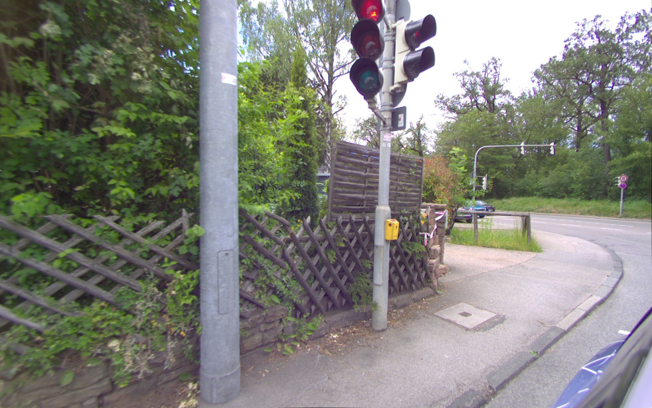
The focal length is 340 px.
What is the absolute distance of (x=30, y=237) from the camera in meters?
1.85

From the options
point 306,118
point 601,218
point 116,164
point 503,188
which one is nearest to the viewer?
point 116,164

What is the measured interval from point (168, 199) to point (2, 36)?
50.1 inches

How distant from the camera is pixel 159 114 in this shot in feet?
8.21

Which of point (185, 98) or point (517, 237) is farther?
point (517, 237)

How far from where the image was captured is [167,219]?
2524mm

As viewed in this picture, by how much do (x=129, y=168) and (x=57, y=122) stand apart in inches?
25.1

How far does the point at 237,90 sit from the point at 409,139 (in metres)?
60.6

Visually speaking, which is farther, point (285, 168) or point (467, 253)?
point (467, 253)

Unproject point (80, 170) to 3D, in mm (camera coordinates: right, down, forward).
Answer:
(-1560, -182, 2185)

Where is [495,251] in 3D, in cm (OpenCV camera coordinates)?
(439, 124, 853)

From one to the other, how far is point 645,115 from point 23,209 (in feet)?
141

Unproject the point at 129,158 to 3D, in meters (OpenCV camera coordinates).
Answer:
(-1.26, -0.26, 2.22)

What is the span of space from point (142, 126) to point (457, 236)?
31.4 ft

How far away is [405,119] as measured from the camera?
3411 mm

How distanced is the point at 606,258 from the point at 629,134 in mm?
34205

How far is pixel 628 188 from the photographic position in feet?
110

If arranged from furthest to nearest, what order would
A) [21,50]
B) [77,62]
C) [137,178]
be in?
[137,178]
[21,50]
[77,62]

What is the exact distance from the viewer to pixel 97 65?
7.01ft

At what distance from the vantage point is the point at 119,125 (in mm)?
2212

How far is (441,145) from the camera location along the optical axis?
161 ft

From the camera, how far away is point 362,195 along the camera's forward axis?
12.6 ft

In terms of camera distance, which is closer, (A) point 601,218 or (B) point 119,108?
(B) point 119,108
